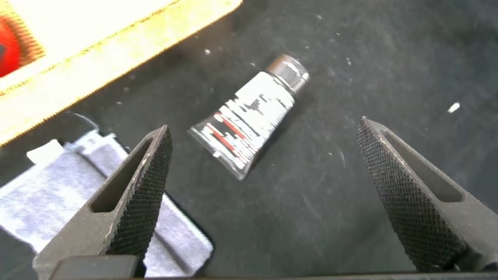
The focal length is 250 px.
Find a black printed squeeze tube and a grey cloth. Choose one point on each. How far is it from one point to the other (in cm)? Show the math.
Black printed squeeze tube: pixel (232, 133), depth ≈ 26.2 cm
Grey cloth: pixel (45, 194), depth ≈ 21.9 cm
Offset in the image plane ≈ 17.2 cm
Depth offset = 26.2 - 21.9 = 4.3 cm
Straight-line distance = sqrt(offset in the image plane^2 + depth offset^2) = sqrt(17.2^2 + 4.3^2) = 17.7 cm
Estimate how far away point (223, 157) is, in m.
0.264
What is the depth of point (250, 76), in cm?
29.6
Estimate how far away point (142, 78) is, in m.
0.282
